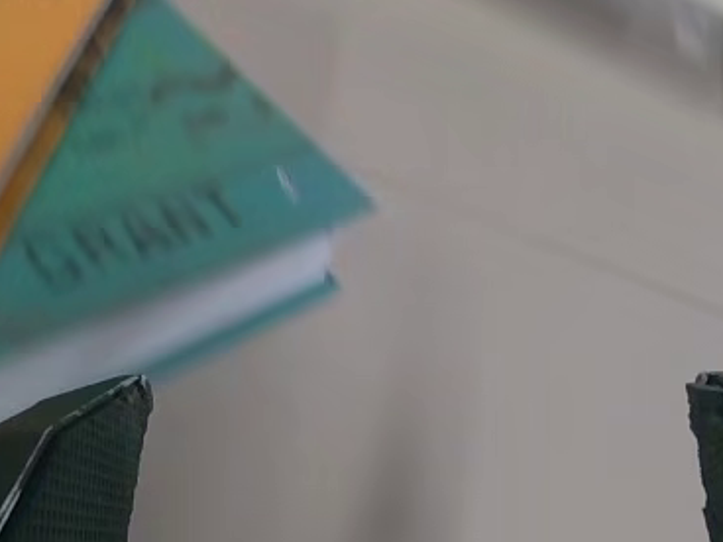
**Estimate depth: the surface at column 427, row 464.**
In this image, the depth of the surface at column 427, row 464 is roughly 0.199 m.

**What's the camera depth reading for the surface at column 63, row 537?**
The distance from the camera to the surface at column 63, row 537 comes out to 0.071 m.

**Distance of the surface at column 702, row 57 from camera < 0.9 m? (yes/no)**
Yes.

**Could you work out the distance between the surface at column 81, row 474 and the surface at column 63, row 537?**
From the surface at column 81, row 474 to the surface at column 63, row 537 it is 0.007 m.

